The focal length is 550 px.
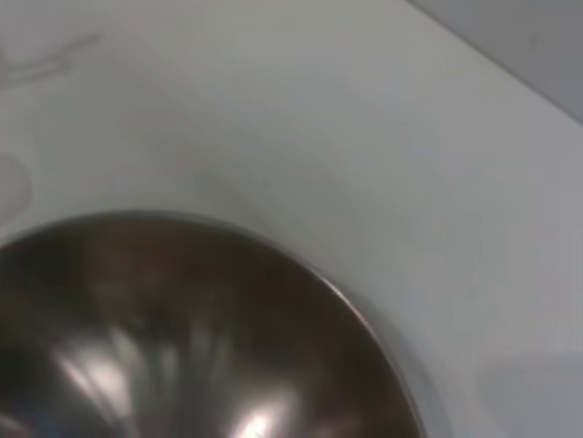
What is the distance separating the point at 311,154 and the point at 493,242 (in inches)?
4.97

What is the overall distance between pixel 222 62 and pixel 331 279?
0.579 ft

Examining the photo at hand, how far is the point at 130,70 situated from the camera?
1.251 ft

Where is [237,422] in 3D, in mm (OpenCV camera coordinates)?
(-32, 105, 290)

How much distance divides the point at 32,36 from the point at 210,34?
4.84 inches

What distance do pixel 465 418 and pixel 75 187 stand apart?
260 millimetres

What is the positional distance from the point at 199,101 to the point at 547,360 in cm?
26.7

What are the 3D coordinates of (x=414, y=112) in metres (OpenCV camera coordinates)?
(0.081, -0.074, 0.382)

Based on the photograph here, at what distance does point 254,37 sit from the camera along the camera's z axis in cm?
40.3

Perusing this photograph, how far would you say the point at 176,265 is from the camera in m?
0.317

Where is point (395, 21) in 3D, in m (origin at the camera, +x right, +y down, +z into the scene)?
(0.074, -0.151, 0.422)

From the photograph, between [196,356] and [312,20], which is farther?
[312,20]

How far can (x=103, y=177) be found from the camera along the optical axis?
1.124 feet

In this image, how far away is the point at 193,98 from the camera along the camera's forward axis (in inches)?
14.74

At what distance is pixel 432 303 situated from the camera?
32.0 cm

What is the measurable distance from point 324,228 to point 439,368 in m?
0.103

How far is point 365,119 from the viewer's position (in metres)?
0.377

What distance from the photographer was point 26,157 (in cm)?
34.6

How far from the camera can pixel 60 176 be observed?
0.341 metres
